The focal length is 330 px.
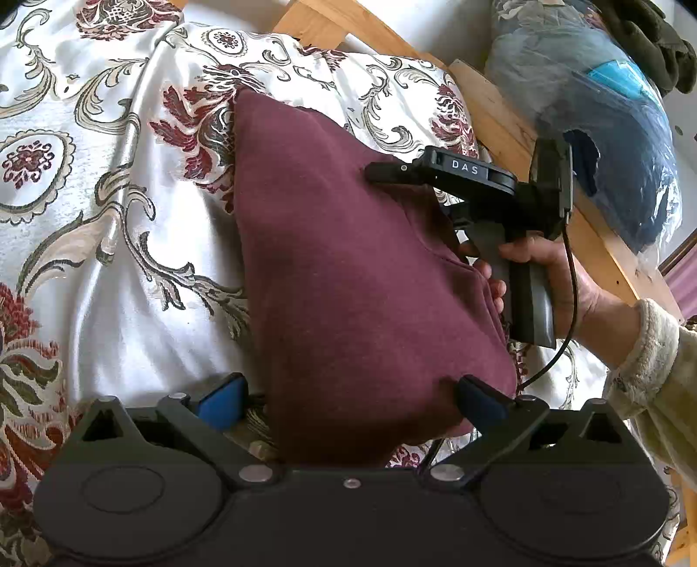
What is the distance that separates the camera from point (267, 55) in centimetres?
30.0

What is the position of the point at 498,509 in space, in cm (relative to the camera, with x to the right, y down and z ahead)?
(2.6, 3.7, 4.6)

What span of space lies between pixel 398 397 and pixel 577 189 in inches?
20.18

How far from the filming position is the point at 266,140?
0.195 metres

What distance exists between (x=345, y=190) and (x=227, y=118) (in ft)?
0.378

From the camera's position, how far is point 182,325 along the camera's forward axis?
5.60 inches

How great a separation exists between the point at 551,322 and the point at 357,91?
0.355 metres

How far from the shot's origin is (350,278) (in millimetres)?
155

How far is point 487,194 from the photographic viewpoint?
9.03 inches

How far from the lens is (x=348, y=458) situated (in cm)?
12.9

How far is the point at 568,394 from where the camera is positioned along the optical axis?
0.978 ft

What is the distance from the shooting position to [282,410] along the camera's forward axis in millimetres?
134

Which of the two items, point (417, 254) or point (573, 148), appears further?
point (573, 148)

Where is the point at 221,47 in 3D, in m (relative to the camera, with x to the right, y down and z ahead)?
(-0.145, -0.279, 0.255)

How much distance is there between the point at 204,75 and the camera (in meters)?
0.210

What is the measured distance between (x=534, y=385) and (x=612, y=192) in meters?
0.312

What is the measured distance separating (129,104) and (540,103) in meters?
0.563

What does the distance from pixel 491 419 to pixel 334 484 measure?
0.071 m

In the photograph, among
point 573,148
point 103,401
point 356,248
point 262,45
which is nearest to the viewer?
point 103,401

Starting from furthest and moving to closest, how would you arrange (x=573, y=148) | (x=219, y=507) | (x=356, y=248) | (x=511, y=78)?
(x=511, y=78), (x=573, y=148), (x=356, y=248), (x=219, y=507)

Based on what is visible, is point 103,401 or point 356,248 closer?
point 103,401

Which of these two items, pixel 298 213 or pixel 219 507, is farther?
pixel 298 213

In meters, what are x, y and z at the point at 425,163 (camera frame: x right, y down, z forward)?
(0.054, -0.102, 0.223)
